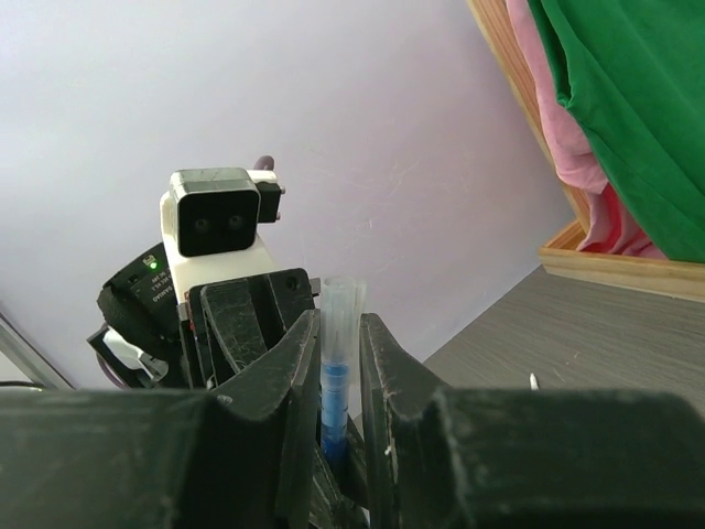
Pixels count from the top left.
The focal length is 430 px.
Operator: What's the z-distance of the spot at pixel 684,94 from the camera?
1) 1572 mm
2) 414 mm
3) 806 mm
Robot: 2
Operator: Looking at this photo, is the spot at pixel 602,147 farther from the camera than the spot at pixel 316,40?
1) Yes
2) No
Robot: 2
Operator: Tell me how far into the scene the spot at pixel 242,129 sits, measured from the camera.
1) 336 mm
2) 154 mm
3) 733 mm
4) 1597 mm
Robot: 3
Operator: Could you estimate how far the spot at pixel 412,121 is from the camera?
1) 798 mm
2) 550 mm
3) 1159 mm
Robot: 1
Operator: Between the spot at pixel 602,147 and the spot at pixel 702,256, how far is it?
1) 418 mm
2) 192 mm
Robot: 2
